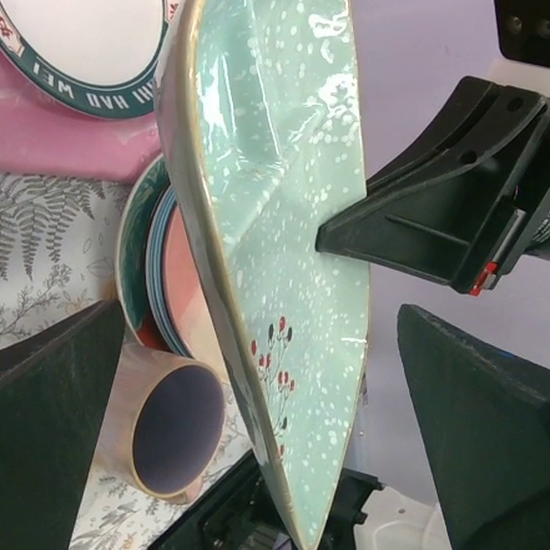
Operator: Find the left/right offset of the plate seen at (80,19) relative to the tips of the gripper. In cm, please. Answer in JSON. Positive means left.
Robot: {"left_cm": 13.3}
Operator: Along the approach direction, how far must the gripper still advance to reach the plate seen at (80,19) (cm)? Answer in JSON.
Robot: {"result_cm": 27.4}
